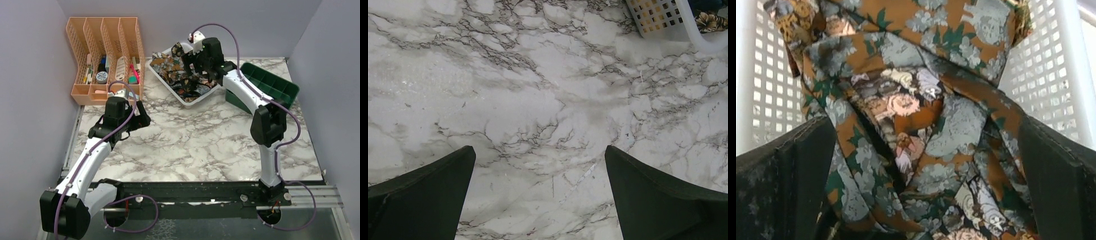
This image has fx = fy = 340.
Input: Camera view: the white basket located at (745,43) left or right of the gripper? Reply in plain English.
Output: To grasp the white basket located at (745,43), the jaws have to slide left.
Input: Project the fingertip-to-white basket located at (745,43) vector onto the approach axis: how long is it? Reply in plain English.
Output: Looking down the gripper's axis, the fingertips are behind the white basket located at (745,43) by 9.7 cm.
